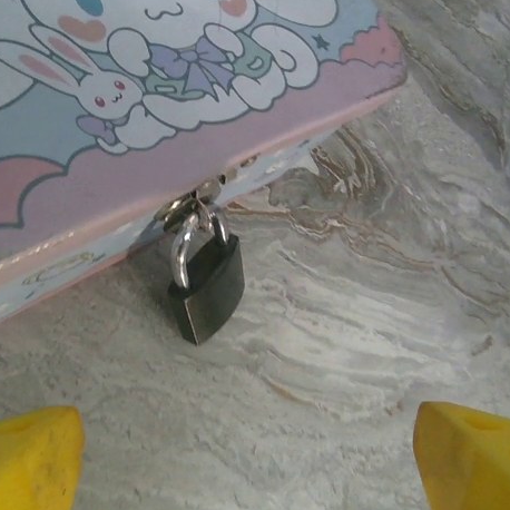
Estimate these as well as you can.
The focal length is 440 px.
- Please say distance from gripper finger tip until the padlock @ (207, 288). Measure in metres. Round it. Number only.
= 0.06
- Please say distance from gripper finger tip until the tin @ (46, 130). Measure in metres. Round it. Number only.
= 0.07
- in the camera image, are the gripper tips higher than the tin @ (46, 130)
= no
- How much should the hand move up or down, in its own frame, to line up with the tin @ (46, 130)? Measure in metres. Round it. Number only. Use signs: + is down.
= -0.06
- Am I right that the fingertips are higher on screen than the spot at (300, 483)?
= yes
